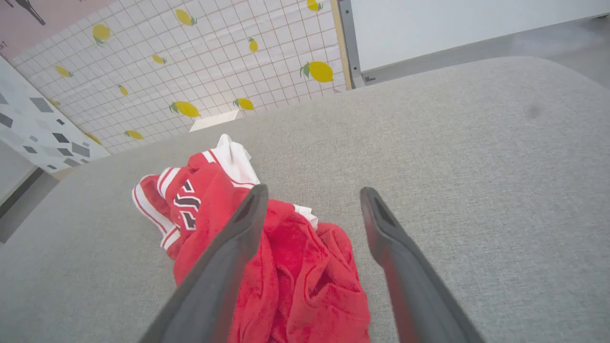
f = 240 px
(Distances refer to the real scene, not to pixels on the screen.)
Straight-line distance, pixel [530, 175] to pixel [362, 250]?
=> ~178 millimetres
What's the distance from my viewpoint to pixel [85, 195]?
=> ~430 millimetres
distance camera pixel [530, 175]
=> ~220 millimetres
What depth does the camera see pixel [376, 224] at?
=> ~87 millimetres
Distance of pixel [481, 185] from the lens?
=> ~224 millimetres
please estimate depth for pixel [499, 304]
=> ~163 millimetres
